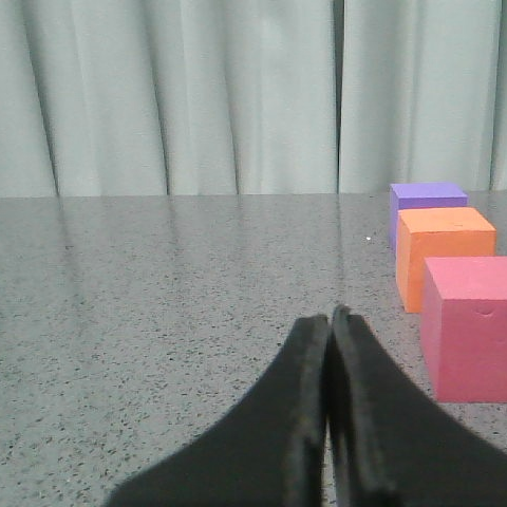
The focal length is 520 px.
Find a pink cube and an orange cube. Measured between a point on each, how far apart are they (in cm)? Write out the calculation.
Pink cube: at (490, 311), depth ≈ 26.0 cm
Orange cube: at (431, 231), depth ≈ 35.8 cm
Offset in the image plane ≈ 4.0 cm
Depth offset = 35.8 - 26.0 = 9.8 cm
Total distance = √(offset in the image plane² + depth offset²) = √(4.0² + 9.8²) = 10.6 cm
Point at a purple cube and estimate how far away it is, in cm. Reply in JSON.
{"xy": [440, 194], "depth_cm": 46.5}
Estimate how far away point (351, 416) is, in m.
0.08
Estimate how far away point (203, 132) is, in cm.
71.4
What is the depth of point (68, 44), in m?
0.69
